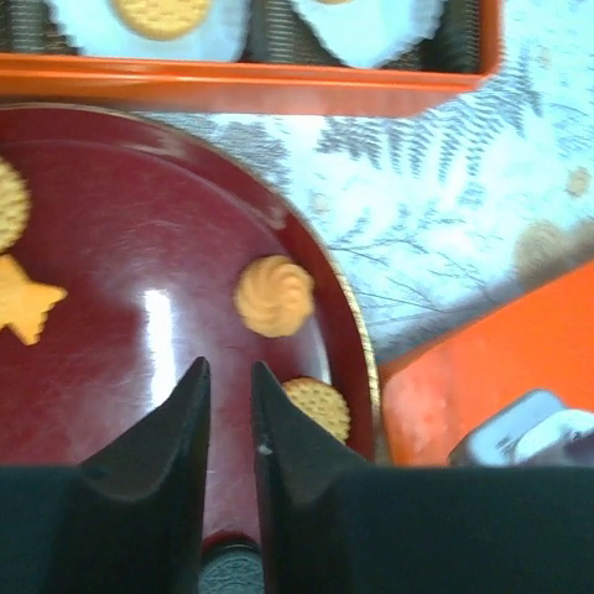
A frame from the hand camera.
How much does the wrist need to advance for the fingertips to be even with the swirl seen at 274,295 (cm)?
9.3 cm

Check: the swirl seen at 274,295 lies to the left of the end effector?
nope

